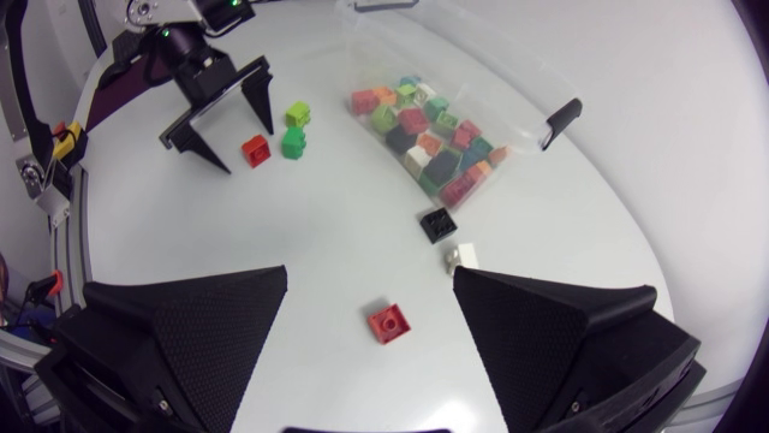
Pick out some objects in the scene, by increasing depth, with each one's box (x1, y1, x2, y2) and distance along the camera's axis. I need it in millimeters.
1. clear plastic container: [338, 0, 576, 208], 203 mm
2. green toy brick: [470, 137, 494, 159], 228 mm
3. red toy brick: [451, 129, 472, 150], 241 mm
4. green toy brick: [424, 97, 449, 121], 246 mm
5. white toy brick: [413, 83, 436, 107], 249 mm
6. red toy brick: [368, 304, 411, 344], 257 mm
7. green toy brick: [395, 83, 416, 108], 273 mm
8. white toy brick: [446, 243, 478, 277], 281 mm
9. orange toy brick: [417, 134, 441, 156], 287 mm
10. red toy brick: [398, 108, 430, 135], 290 mm
11. black toy brick: [421, 208, 458, 244], 306 mm
12. orange toy brick: [372, 87, 397, 106], 309 mm
13. red toy brick: [242, 135, 270, 168], 329 mm
14. white toy brick: [404, 146, 431, 179], 330 mm
15. green toy brick: [281, 126, 306, 160], 332 mm
16. green toy brick: [371, 105, 399, 135], 338 mm
17. black toy brick: [386, 125, 418, 155], 344 mm
18. green toy brick: [286, 101, 310, 127], 359 mm
19. red toy brick: [352, 90, 380, 115], 361 mm

